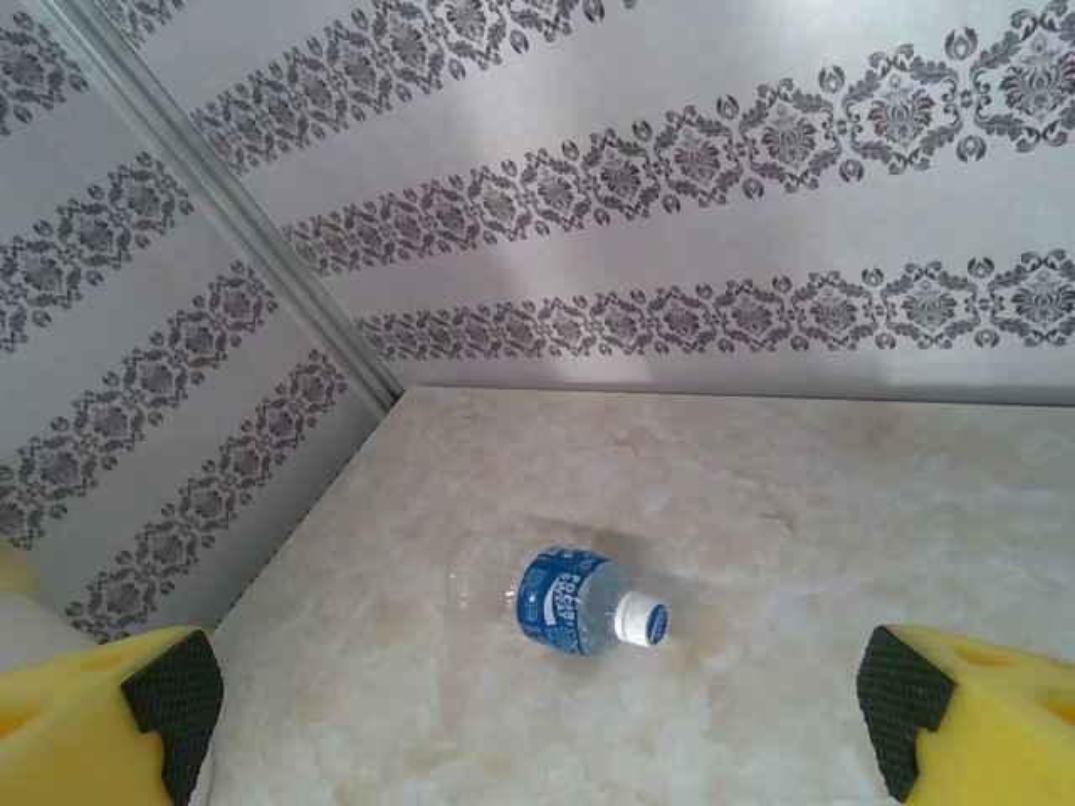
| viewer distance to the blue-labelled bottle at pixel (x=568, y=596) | 41 centimeters |
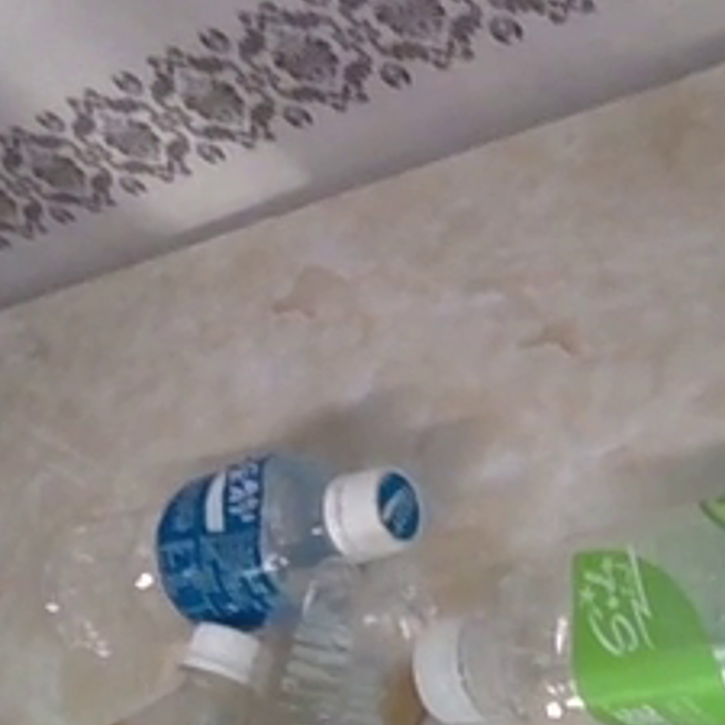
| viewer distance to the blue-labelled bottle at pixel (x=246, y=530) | 45 centimeters |
